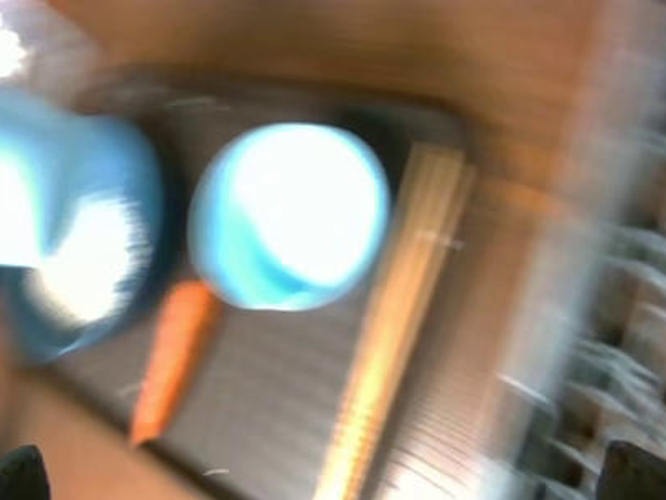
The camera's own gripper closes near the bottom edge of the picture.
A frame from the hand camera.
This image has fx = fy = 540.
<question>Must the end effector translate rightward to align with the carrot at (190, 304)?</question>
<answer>no</answer>
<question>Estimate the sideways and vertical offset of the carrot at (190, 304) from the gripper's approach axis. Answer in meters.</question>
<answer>0.10 left / 0.10 down</answer>
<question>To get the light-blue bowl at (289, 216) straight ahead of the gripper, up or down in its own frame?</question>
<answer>down</answer>
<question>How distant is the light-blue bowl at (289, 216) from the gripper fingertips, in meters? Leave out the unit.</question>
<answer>0.28</answer>
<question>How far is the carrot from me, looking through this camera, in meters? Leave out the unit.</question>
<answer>0.39</answer>
